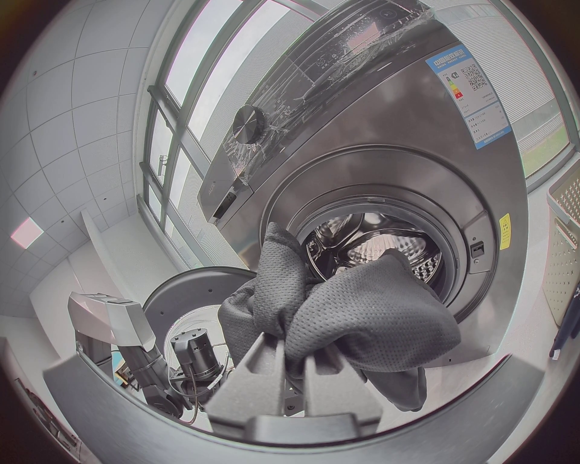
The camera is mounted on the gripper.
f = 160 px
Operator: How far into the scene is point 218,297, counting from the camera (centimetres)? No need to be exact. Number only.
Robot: 31
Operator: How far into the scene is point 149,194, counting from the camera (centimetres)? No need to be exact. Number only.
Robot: 253
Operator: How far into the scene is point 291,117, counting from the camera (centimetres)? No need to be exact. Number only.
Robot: 17
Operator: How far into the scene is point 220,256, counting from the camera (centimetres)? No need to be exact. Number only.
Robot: 222
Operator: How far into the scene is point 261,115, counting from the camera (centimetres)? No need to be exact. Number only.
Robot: 19
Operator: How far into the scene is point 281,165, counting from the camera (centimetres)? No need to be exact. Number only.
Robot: 22
